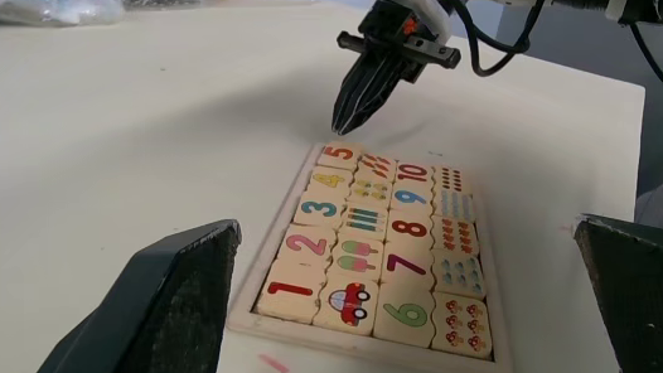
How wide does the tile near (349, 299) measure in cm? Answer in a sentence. I'd say 2.6 cm.
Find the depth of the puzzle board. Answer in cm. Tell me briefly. Somewhere near 26.3 cm.
